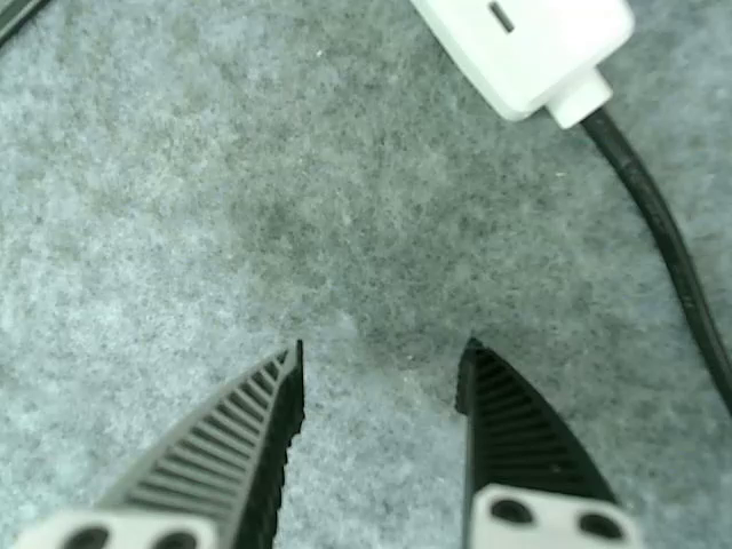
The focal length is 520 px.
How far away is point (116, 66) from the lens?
0.345ft

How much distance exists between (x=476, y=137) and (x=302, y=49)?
0.04 m

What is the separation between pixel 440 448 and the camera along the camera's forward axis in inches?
4.60

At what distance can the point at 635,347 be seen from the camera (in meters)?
0.11

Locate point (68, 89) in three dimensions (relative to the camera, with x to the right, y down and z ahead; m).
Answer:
(-0.059, -0.037, 0.107)

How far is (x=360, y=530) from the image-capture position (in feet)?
0.40

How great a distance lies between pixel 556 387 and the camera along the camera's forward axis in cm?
11.2

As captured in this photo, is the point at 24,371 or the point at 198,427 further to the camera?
the point at 24,371

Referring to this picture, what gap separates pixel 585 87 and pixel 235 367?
0.09 m

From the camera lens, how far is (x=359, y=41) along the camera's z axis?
10.0 centimetres

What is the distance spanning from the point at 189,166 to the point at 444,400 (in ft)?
0.24

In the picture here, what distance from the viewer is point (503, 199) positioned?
4.12 inches

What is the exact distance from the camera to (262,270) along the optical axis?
4.44 inches

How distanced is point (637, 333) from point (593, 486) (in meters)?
0.04

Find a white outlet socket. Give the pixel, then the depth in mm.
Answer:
(526,47), 89 mm

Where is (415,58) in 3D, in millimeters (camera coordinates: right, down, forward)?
(12, -41, 100)
